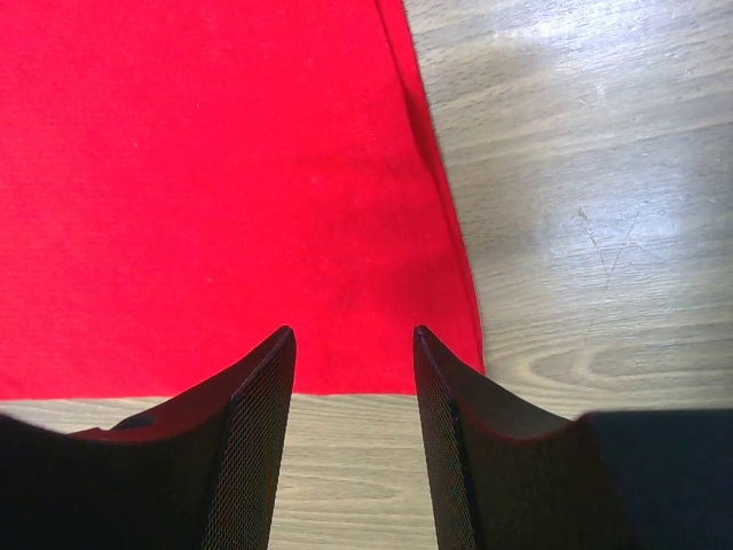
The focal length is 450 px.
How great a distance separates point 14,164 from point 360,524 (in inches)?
10.61

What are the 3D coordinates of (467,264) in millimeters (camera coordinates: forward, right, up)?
(183, 40, 5)

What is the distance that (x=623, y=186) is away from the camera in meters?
0.158

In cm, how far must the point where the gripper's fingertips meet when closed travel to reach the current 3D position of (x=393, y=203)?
6.0

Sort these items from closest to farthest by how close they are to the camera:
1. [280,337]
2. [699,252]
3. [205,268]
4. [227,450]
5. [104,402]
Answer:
[227,450], [280,337], [699,252], [205,268], [104,402]

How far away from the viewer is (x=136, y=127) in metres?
0.197

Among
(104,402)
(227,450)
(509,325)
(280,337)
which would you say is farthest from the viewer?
(104,402)

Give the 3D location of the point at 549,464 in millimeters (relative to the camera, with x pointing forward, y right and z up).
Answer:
(44, 18, -18)

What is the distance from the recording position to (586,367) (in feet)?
0.618

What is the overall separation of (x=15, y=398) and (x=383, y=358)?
10.57 inches

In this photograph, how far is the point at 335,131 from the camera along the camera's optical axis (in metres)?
0.175

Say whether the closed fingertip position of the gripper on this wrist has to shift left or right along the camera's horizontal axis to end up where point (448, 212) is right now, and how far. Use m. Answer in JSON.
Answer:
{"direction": "right", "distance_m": 0.037}

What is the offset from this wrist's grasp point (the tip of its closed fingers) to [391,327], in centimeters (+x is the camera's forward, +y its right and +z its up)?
(5.5, 1.6, -0.3)

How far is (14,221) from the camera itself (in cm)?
23.8

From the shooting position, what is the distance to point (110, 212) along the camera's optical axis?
22.0 centimetres

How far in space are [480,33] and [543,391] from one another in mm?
146

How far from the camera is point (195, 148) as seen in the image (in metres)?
0.194

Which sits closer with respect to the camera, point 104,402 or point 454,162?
point 454,162

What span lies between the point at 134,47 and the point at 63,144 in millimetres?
65

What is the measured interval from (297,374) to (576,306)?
0.135 m

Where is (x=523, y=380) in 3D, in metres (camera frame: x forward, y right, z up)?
(0.199, 0.068, -0.046)

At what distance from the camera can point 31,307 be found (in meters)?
0.262

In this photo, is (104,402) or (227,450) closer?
(227,450)

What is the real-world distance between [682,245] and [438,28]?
4.58 inches

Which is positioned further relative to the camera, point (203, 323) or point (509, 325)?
point (203, 323)

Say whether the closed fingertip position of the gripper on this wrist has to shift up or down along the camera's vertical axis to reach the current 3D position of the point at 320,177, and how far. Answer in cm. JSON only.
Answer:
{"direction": "up", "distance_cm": 6.1}

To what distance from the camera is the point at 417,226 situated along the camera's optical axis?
0.590 ft
